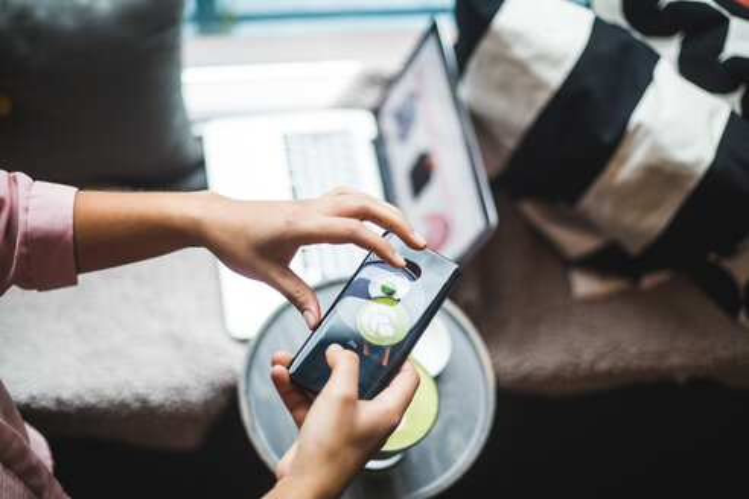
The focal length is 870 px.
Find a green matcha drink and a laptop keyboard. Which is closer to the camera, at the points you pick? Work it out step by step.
Green matcha drink: at (416, 416), depth ~ 81.4 cm
Laptop keyboard: at (317, 180), depth ~ 105.4 cm
Depths: 81.4 < 105.4
Closer to the camera: green matcha drink
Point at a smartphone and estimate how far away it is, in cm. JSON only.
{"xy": [378, 318], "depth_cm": 74.0}
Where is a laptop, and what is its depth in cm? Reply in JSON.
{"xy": [358, 160], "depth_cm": 108.5}
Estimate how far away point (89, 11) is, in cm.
85.3
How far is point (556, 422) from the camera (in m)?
1.231
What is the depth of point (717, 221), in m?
0.893
